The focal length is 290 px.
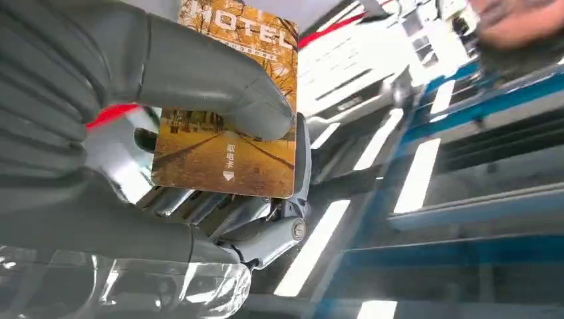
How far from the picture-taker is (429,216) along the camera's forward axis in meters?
2.354

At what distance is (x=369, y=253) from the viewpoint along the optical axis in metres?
2.364

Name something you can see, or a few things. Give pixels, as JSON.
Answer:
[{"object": "card", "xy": [226, 156]}]

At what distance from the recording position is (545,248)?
1.677 m

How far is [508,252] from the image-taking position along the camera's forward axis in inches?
70.68

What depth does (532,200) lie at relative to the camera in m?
1.916
